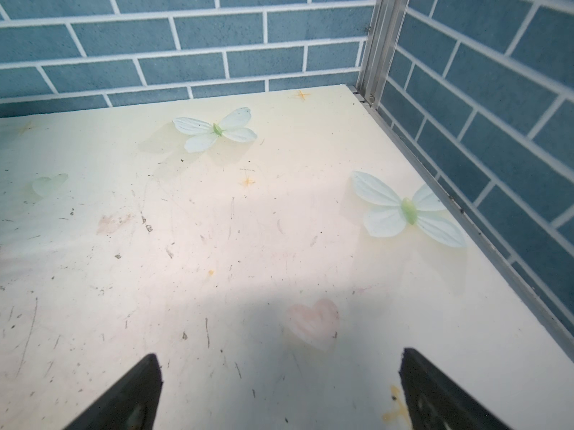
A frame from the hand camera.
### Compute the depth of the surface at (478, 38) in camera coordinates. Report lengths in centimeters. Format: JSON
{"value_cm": 26.7}

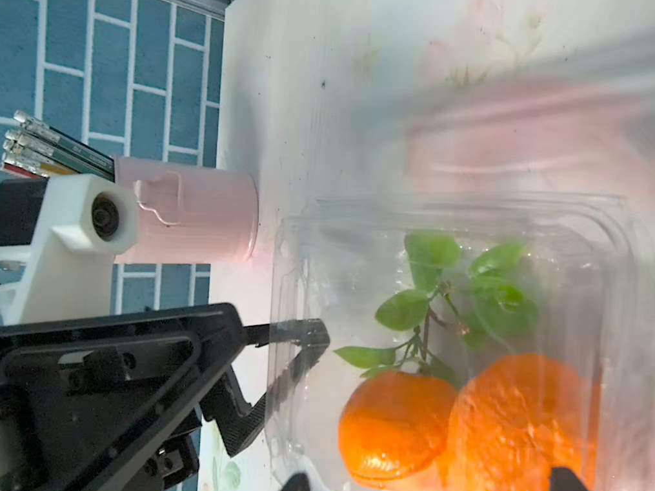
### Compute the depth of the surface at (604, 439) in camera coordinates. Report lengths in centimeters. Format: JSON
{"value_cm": 14.5}

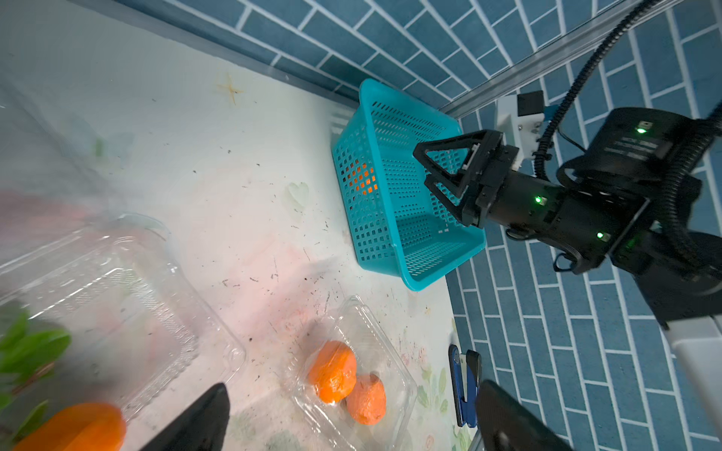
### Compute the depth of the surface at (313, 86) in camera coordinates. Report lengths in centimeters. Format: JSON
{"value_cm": 41.9}

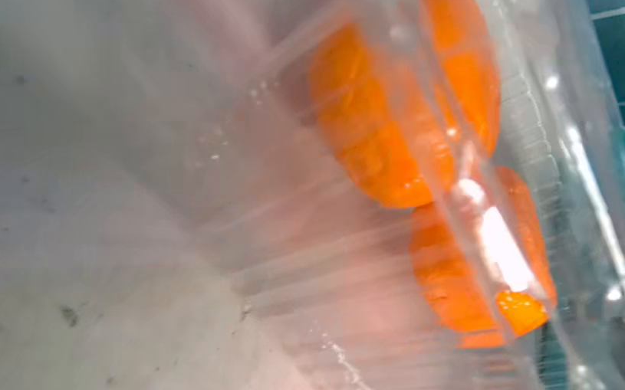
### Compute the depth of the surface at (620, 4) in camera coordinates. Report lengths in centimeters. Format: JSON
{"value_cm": 41.7}

